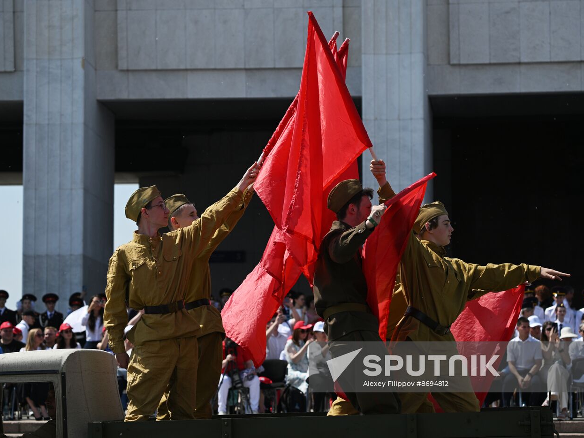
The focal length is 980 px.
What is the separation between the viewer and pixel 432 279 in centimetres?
677

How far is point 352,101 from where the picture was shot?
7.26 meters

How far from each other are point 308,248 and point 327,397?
7.78 metres

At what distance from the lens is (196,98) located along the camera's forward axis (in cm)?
1917

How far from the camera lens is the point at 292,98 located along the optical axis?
747 inches

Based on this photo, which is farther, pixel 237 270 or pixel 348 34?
pixel 237 270

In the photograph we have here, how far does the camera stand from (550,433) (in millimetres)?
5283

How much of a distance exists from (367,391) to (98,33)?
579 inches

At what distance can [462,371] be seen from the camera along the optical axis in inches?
261

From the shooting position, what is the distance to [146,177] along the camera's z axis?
90.5 feet

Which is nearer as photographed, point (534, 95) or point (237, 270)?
point (534, 95)

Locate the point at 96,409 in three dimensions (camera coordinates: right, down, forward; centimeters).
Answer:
(-112, 109, 558)

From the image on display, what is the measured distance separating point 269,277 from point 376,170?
157 centimetres

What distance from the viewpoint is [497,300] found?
764cm

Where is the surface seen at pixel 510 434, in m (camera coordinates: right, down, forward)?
(1.17, 1.15, 5.24)

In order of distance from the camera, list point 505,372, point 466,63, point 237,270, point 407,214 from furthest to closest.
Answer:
point 237,270 → point 466,63 → point 505,372 → point 407,214

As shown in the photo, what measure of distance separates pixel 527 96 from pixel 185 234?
1366 cm

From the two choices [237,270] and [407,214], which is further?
[237,270]

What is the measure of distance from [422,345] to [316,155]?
1578mm

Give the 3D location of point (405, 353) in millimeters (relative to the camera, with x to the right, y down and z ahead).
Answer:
(766, 907, 6599)

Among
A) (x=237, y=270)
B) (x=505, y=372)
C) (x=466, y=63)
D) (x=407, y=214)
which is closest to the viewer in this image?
(x=407, y=214)

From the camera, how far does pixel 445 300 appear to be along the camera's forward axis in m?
6.82

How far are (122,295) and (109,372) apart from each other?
1029 mm
